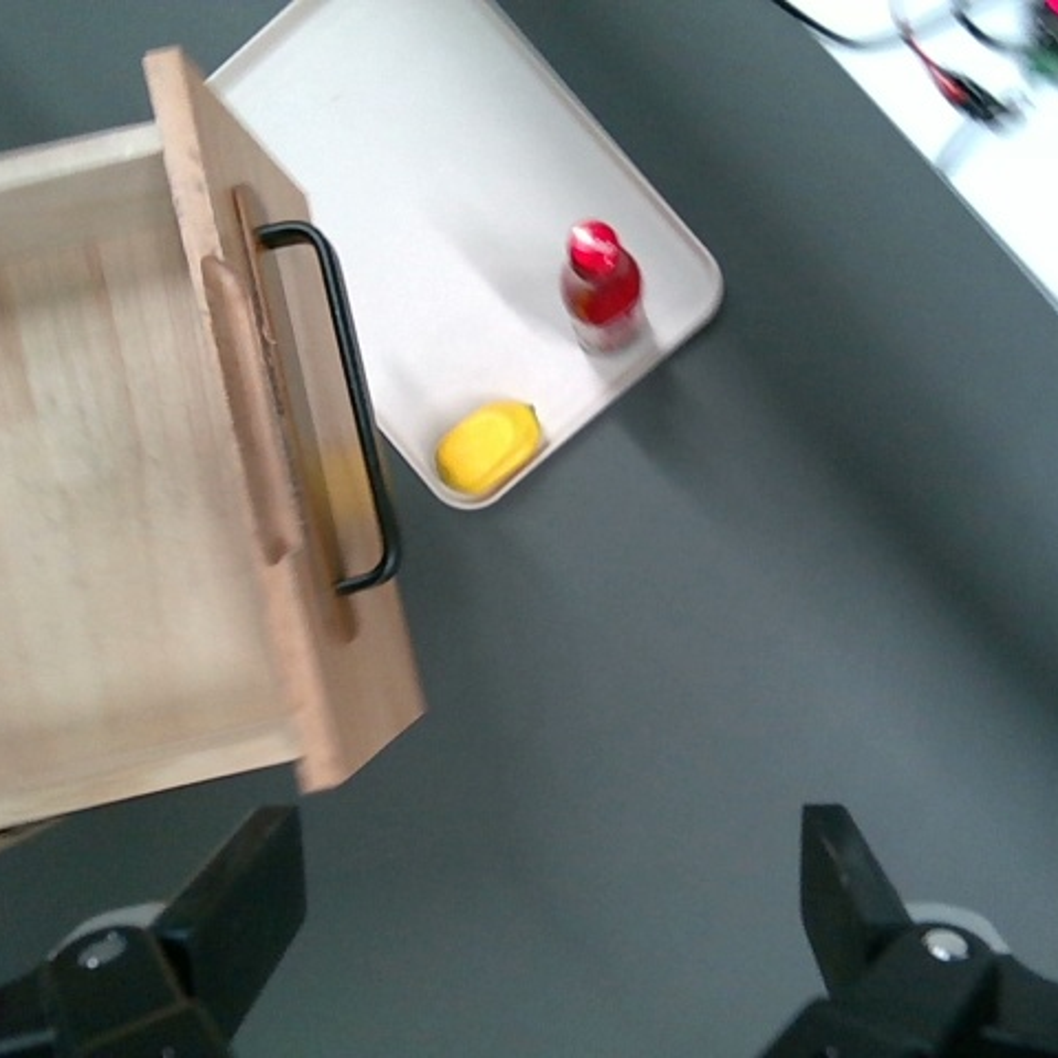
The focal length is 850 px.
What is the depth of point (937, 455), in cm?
63.4
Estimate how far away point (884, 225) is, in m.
0.63
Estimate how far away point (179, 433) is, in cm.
42.2
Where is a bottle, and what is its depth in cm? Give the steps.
Location: (598, 274)
Opposite edges: (562, 288), (639, 284)
Size in the image = √((639 − 562)² + (288 − 284)²) = 77 px
Real size ≈ 4.8 cm
Depth = focal length × real size / size in the image = 850 × 4.8 / 77 = 53.0 cm
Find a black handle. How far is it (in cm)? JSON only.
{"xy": [285, 232], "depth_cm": 34.6}
